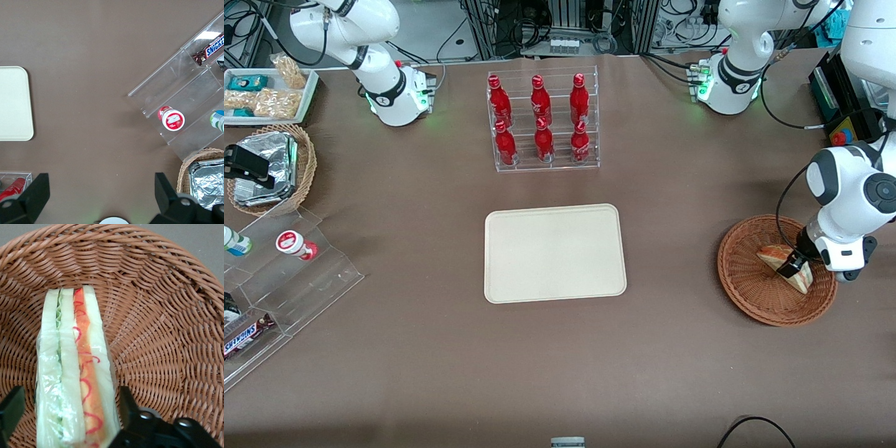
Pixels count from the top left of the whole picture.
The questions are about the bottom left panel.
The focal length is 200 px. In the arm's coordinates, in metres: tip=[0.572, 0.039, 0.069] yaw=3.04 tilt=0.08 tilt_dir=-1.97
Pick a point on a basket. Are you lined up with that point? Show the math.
Basket: at (177, 332)
Spot straight below the gripper: (73, 392)
Offset right in the picture ≈ 0.115 m
Offset up in the picture ≈ 0.043 m
Picture right, in the arm's axes = (cos(yaw), sin(yaw)) = (cos(3.04), sin(3.04)) = (-0.995, 0.101)
Picture up, in the arm's axes = (-sin(yaw), cos(yaw)) = (-0.101, -0.995)
Move = offset right * picture right + offset up * picture up = 0.115 * (-0.995, 0.101) + 0.043 * (-0.101, -0.995) = (-0.119, -0.031) m
New position = tip + move = (0.572, 0.039) + (-0.119, -0.031) = (0.453, 0.008) m
Length of the move = sqrt((-0.119)^2 + (-0.031)^2) = 0.123 m
Lined up (within 0.02 m)? 0.123 >= 0.02, so no
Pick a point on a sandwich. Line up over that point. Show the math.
Sandwich: at (76, 372)
Spot straight below the gripper: (73, 392)
Offset right in the picture ≈ 0.004 m
Offset up in the picture ≈ 0.027 m
Picture right, in the arm's axes = (cos(yaw), sin(yaw)) = (cos(3.04), sin(3.04)) = (-0.995, 0.101)
Picture up, in the arm's axes = (-sin(yaw), cos(yaw)) = (-0.101, -0.995)
Move = offset right * picture right + offset up * picture up = 0.004 * (-0.995, 0.101) + 0.027 * (-0.101, -0.995) = (-0.007, -0.026) m
New position = tip + move = (0.572, 0.039) + (-0.007, -0.026) = (0.565, 0.013) m
Length of the move = sqrt((-0.007)^2 + (-0.026)^2) = 0.027 m
Lined up to begin with (within 0.02 m)? 0.027 >= 0.02, so no
